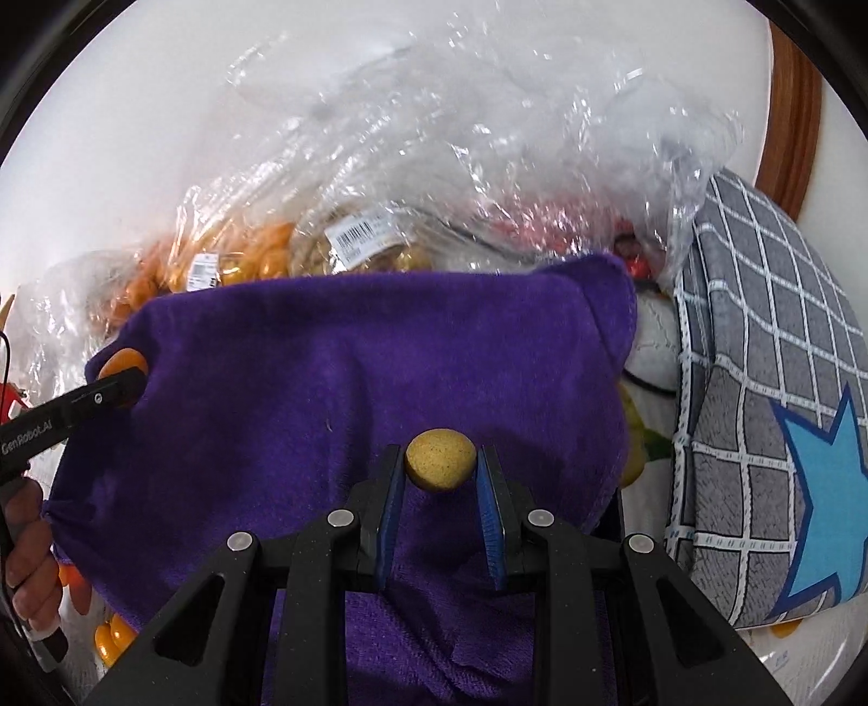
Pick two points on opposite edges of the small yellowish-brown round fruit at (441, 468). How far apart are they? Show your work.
Real size ≈ 2.2 cm
Edge pixels: (441, 429), (441, 491)
Size in pixels = 491 − 429 = 62 px
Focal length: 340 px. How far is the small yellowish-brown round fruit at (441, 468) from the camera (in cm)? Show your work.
Distance = focal length × real size / size in pixels = 340 × 2.2 / 62 = 12.1 cm
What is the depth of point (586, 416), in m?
0.122
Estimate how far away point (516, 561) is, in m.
0.065
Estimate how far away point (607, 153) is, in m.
0.135
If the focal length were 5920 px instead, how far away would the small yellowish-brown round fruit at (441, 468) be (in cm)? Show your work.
Distance = focal length × real size / size in pixels = 5920 × 2.2 / 62 = 210.1 cm
